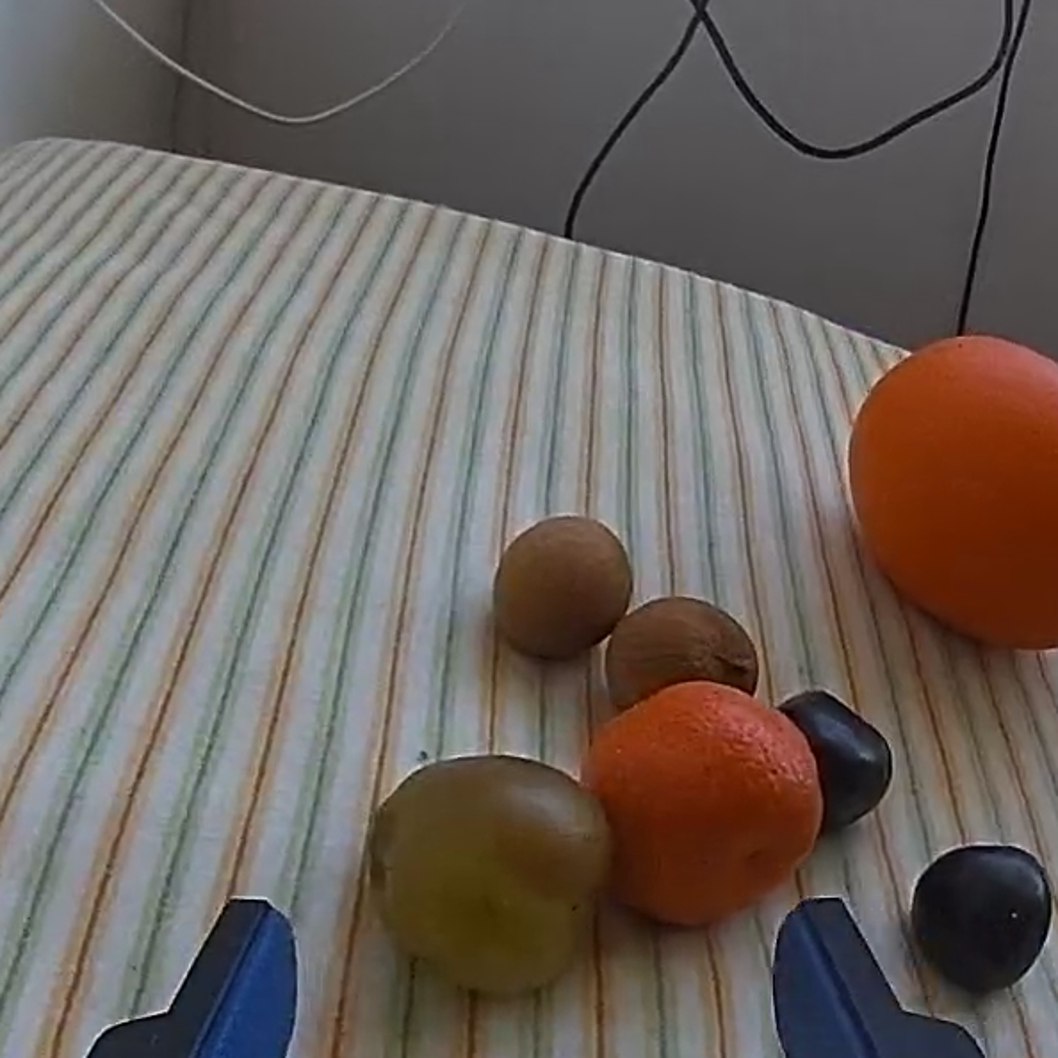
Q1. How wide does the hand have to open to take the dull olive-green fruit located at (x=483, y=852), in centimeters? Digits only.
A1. 3.1

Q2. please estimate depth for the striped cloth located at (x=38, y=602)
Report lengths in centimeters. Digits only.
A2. 17.9

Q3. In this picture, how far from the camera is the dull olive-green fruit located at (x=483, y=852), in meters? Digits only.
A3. 0.137

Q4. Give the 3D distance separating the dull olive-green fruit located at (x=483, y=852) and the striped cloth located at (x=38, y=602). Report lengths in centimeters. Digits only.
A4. 9.7

